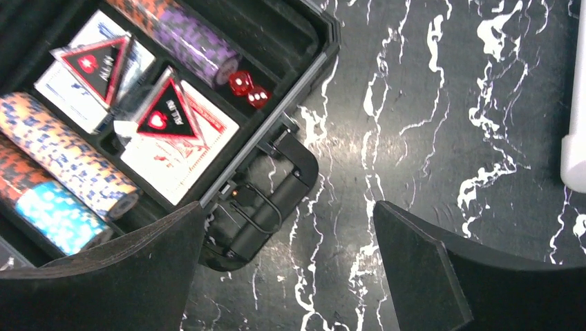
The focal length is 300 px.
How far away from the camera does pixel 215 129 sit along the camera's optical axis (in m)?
0.261

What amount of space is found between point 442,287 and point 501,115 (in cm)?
26.2

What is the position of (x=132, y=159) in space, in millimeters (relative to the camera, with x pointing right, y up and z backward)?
(-143, 8, -264)

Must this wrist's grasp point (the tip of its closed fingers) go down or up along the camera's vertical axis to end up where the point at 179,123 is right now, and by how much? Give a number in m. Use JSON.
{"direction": "up", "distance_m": 0.056}

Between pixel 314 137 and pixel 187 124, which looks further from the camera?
pixel 314 137

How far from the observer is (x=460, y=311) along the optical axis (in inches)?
2.90

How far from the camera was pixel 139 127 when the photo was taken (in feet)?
0.814

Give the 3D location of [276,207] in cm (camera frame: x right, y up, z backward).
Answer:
(-1.5, -3.4, -26.3)

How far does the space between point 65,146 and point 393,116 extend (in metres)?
0.294

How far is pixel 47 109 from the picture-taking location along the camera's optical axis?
27.0 cm

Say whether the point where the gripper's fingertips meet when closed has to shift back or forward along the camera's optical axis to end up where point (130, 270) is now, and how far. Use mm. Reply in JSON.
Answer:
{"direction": "back", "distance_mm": 68}

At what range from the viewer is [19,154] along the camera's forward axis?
0.267 metres

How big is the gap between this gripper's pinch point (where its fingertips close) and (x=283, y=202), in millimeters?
119

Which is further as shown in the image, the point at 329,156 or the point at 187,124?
the point at 329,156

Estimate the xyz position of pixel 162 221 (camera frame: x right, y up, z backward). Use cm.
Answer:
(-4.9, -2.0, -11.2)

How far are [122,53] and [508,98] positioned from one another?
34.8cm

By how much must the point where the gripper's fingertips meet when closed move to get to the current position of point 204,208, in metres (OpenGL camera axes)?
(-0.075, -0.016, -0.111)

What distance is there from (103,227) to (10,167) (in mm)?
93

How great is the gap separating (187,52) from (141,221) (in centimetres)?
16.1

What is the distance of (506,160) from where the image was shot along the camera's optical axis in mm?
278

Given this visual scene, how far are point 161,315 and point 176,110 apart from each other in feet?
0.605

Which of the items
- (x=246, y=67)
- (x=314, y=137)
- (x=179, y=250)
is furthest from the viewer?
(x=314, y=137)

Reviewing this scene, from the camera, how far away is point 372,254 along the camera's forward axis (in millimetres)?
284

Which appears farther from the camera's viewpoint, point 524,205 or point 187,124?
point 524,205

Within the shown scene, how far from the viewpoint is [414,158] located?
28.2 cm

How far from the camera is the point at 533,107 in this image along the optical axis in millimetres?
277

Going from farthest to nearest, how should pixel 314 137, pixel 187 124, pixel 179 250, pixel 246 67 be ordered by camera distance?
pixel 314 137, pixel 246 67, pixel 187 124, pixel 179 250
